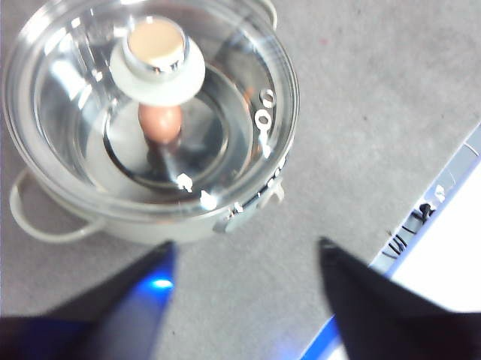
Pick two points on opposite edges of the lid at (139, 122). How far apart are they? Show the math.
True size ≈ 23.0 cm
Opposite edges: (7, 122), (296, 122)
Size in pixels = 296 - 7 = 289 px
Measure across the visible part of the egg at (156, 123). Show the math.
True size ≈ 4.2 cm
Opposite edges: (139, 123), (181, 125)
Size in pixels = √((181 - 139)² + (125 - 123)²) = 42 px
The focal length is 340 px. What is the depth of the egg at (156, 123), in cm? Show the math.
Depth = focal length · true size / size in pixels = 340 · 4.2 / 42 = 34.0 cm
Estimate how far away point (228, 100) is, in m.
0.400
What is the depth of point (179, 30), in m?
0.246
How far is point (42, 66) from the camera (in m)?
0.293
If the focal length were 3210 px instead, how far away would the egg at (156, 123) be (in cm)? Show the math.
Depth = focal length · true size / size in pixels = 3210 · 4.2 / 42 = 321.0 cm
